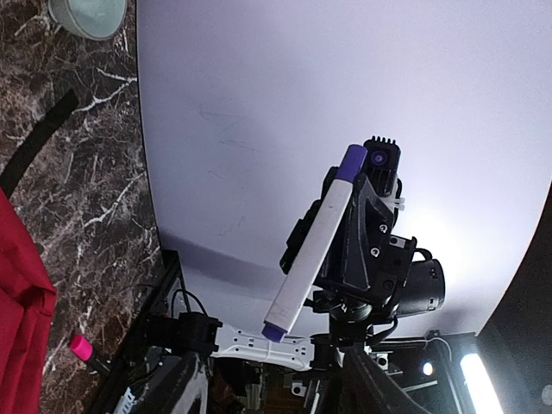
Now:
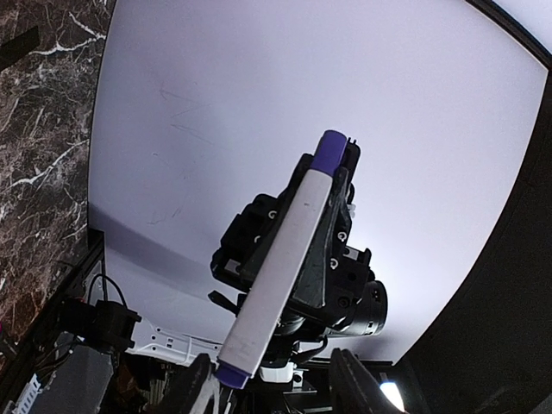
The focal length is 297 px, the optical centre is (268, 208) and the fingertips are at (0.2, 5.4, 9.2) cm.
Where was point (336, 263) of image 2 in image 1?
[378, 251]
